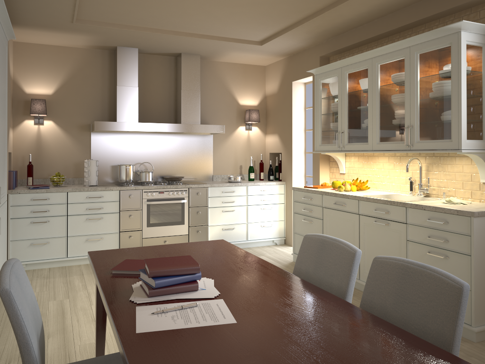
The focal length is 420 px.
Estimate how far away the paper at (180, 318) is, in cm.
130.8
